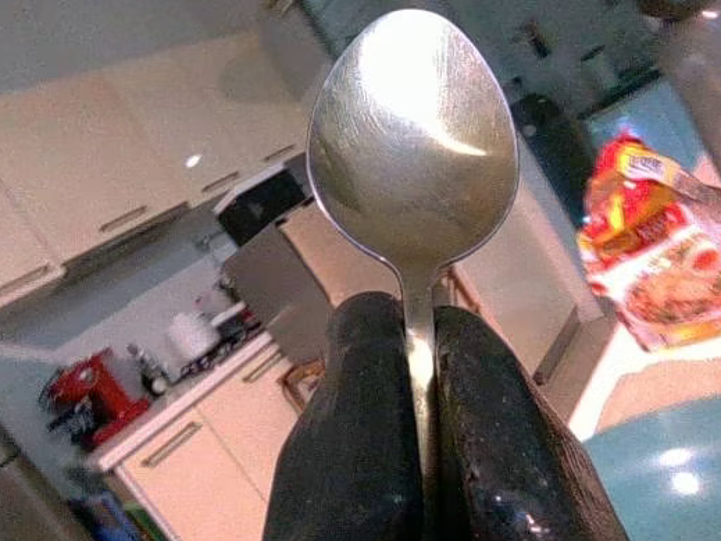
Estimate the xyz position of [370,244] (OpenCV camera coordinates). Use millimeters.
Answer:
(2, -5, 110)

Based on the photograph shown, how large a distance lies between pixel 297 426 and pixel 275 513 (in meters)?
0.012

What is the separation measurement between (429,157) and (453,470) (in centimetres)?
6.3

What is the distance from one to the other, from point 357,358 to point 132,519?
140.2 cm

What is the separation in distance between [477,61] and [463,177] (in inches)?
1.01

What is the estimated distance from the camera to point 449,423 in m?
0.069

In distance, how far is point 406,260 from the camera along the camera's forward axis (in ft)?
0.351

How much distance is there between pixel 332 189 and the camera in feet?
0.369

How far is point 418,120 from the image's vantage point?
0.365ft

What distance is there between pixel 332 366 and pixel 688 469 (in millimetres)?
251

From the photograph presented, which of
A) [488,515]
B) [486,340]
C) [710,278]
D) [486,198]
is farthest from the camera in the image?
[710,278]

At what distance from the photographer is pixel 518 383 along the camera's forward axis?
71 mm

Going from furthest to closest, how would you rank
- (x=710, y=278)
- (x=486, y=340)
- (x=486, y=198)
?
(x=710, y=278)
(x=486, y=198)
(x=486, y=340)

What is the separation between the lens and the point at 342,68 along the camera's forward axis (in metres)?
0.116

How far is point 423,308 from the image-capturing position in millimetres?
98

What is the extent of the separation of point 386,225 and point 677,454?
0.231 meters

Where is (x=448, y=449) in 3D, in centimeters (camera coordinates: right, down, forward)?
(1.1, 2.3, 7.0)

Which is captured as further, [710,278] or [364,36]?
[710,278]

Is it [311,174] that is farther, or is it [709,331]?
[709,331]

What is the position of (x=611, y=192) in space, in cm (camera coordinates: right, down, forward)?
(17.9, -5.5, 40.0)

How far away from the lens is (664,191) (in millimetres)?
377

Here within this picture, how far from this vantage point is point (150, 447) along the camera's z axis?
4.411 feet

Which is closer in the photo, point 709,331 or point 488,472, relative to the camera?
point 488,472
